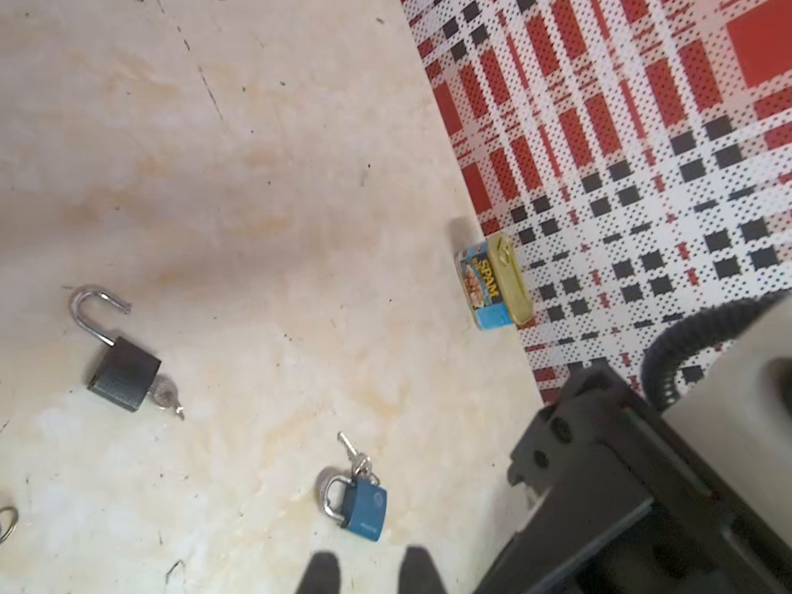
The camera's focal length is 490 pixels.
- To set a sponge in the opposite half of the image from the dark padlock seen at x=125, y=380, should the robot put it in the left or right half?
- Right.
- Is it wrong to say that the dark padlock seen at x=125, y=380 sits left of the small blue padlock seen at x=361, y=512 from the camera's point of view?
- No.
